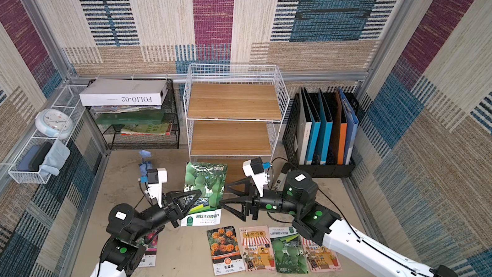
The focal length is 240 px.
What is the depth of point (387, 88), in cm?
88.3
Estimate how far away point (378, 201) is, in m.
0.955
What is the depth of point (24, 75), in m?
0.741
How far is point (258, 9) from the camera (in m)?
0.783
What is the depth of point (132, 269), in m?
0.560
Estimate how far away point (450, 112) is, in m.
0.654
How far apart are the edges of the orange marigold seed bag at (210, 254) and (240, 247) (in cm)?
11.5
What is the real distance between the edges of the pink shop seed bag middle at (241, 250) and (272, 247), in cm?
11.5
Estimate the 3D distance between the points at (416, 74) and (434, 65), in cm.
6.2
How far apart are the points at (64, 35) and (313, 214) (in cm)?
98.9
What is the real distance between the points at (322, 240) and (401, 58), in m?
0.728
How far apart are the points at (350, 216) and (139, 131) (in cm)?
94.1
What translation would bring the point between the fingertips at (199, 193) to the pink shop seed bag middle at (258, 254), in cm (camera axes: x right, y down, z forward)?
20.3, 25.0, 24.4
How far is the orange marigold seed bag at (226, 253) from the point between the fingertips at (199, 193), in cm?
35.8
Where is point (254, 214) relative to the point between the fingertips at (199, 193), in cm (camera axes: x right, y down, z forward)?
13.8, 4.7, -4.2
